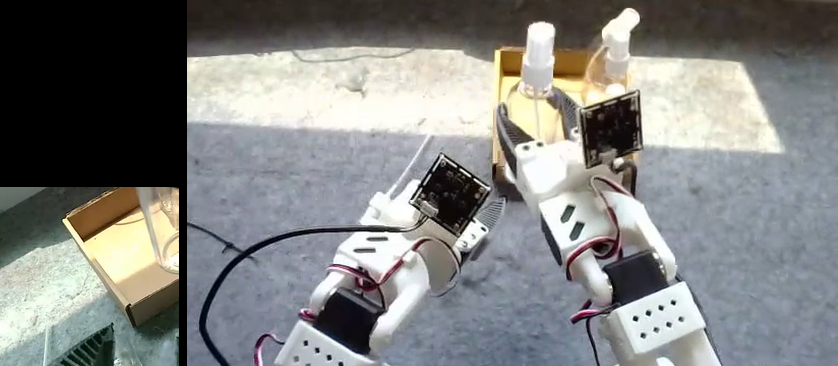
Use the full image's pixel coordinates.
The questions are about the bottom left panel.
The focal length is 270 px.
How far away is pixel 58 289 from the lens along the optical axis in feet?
1.037

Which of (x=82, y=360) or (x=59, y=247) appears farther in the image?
(x=59, y=247)

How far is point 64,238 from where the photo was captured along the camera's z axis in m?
0.364

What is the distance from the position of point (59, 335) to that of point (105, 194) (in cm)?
17.3

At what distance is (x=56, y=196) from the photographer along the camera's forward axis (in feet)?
1.392

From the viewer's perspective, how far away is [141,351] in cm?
24.1

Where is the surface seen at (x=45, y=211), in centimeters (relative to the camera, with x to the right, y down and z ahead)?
(-6.3, -9.4, 41.1)

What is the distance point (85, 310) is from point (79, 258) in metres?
0.074

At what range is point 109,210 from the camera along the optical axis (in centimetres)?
34.1

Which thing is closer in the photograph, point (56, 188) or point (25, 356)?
point (25, 356)

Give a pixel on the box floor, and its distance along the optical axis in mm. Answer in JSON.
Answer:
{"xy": [109, 256], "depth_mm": 319}

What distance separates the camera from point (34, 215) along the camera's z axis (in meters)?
0.414

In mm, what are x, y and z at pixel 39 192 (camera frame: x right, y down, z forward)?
(-77, -130, 444)

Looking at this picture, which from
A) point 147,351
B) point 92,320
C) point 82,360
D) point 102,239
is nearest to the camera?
point 82,360

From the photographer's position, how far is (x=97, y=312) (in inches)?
11.04

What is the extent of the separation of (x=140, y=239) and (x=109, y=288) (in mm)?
95

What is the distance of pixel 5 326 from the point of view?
0.310 metres

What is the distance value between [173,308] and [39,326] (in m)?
0.142
